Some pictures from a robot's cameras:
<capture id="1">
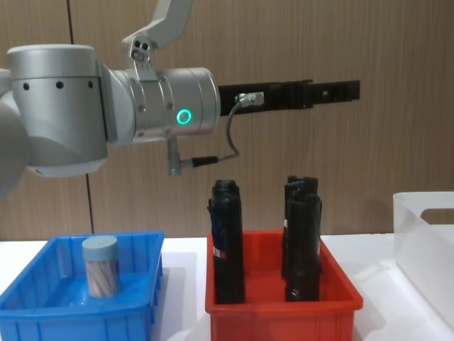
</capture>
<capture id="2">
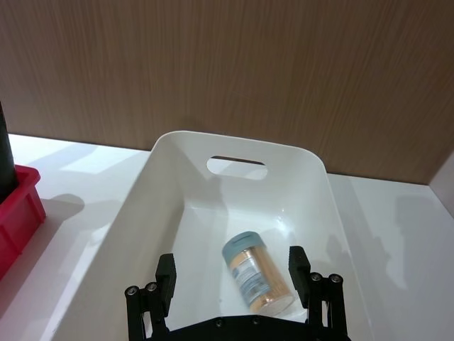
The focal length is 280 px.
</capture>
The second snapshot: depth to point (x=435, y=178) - 49.5 centimeters
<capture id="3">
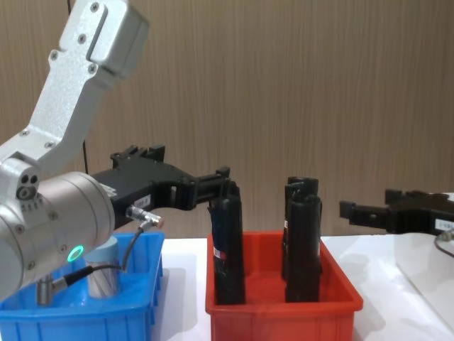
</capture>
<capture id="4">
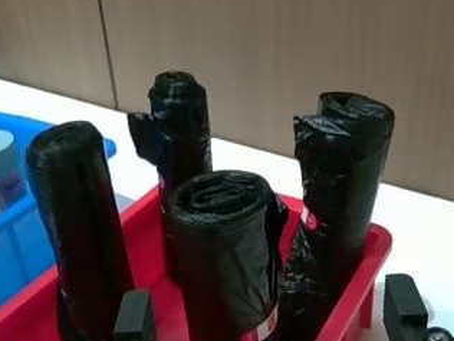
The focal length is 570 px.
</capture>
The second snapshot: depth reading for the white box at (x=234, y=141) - 34.3 centimeters
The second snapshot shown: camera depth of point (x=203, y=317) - 28.9 centimeters
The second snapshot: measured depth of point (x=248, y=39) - 37.5 centimeters
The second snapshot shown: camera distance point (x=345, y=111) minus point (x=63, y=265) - 11.5 centimeters
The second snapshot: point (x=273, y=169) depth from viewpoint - 36.2 centimeters
